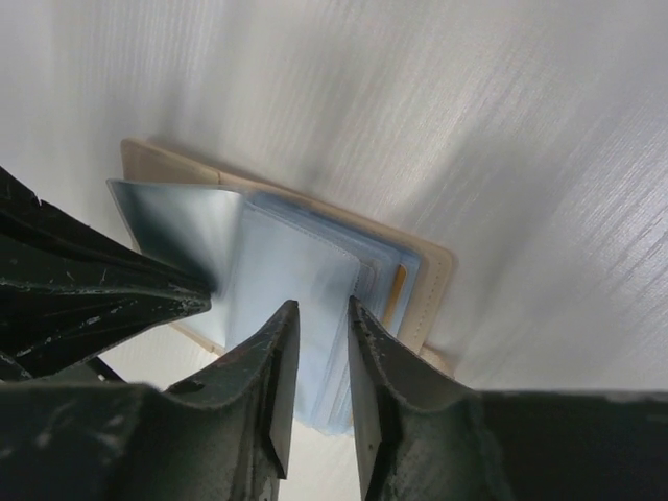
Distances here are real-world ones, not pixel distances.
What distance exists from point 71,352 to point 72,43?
0.484 feet

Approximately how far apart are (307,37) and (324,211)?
6.2cm

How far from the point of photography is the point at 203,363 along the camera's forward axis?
9.22 inches

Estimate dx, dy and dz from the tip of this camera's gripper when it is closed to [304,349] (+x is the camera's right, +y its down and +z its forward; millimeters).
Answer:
(-9, 20, 24)

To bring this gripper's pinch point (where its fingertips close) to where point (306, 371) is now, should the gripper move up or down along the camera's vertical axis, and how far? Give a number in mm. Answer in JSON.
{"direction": "down", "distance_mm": 30}

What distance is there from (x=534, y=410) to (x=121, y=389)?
34mm

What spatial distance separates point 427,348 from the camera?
0.16 m

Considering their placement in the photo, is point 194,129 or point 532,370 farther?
point 194,129

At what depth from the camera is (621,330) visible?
0.412ft

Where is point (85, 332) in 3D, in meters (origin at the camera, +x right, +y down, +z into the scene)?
(-0.106, 0.034, 0.173)

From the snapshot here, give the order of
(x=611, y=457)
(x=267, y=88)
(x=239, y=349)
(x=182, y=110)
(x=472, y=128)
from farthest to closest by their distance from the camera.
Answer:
1. (x=182, y=110)
2. (x=267, y=88)
3. (x=472, y=128)
4. (x=239, y=349)
5. (x=611, y=457)

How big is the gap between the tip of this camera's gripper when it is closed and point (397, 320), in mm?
29

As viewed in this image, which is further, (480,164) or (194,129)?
(194,129)

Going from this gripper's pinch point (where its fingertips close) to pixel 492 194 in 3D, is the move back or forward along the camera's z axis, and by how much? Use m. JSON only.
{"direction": "back", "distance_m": 0.019}

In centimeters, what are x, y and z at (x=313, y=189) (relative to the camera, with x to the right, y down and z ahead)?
(-0.8, -2.5, 16.1)

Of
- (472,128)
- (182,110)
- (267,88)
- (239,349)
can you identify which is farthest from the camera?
(182,110)

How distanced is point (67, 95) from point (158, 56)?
0.07m

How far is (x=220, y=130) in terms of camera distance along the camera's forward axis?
0.17m

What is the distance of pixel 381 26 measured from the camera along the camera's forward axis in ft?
0.42

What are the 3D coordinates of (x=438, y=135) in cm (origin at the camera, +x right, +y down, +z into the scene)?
(3.4, -3.8, 13.2)

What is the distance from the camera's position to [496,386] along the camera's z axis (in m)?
0.15

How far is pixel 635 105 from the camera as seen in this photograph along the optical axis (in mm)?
106

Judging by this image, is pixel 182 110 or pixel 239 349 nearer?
pixel 239 349

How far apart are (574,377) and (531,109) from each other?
0.294 feet

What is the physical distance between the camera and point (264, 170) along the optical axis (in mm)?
169

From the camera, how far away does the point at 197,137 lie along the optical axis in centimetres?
18.0
